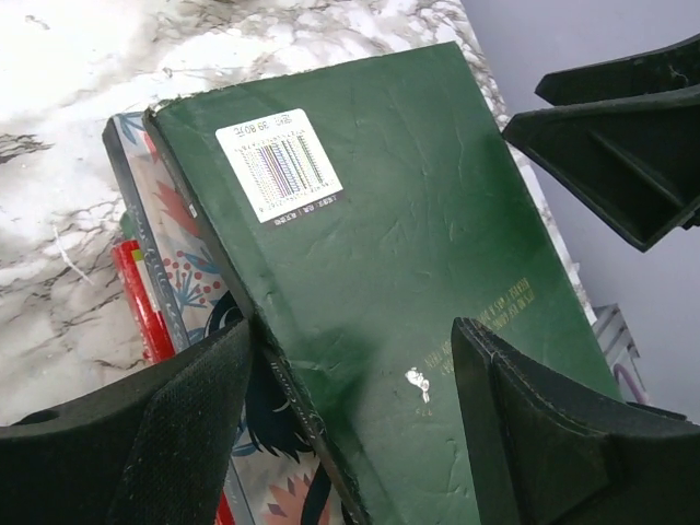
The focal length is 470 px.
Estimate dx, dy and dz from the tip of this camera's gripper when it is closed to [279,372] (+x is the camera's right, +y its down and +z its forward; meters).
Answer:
(-0.023, 0.014, 0.000)

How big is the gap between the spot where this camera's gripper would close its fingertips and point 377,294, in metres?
0.022

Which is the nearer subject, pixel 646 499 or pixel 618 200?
pixel 646 499

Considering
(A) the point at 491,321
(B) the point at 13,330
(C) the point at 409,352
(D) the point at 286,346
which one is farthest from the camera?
(B) the point at 13,330

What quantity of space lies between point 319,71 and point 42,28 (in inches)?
9.48

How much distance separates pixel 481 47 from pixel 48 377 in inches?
26.41

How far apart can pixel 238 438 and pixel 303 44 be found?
0.384 m

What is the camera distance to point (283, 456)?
0.569 ft

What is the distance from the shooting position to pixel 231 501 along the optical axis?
0.532 ft

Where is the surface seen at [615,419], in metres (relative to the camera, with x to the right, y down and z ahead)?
(0.039, 0.023, 0.066)

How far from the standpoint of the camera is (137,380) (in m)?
0.096

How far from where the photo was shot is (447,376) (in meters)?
0.174

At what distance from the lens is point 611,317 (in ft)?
2.214

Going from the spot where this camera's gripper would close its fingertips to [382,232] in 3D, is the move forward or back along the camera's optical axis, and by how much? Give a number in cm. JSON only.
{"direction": "forward", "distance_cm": 2.4}

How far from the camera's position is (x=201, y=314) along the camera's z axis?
170 mm

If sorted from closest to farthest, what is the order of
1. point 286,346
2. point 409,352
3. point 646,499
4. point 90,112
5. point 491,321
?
point 646,499, point 286,346, point 409,352, point 491,321, point 90,112

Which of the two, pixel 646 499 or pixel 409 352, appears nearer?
pixel 646 499

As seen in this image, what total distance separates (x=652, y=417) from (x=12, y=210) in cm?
31.7

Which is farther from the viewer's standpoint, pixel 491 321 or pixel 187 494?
pixel 491 321

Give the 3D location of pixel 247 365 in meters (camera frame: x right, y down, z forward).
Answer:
(-0.030, 0.030, 0.141)

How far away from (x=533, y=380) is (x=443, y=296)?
9.2cm

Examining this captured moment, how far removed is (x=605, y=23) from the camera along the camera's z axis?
57.3 cm

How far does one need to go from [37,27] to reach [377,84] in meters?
0.251

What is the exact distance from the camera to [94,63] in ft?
1.060

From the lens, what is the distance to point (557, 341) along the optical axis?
0.694 ft

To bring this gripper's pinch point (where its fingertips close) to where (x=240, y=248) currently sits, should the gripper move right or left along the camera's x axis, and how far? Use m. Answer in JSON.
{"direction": "left", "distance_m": 0.034}

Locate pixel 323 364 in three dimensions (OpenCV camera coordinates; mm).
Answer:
(-8, 32, 151)
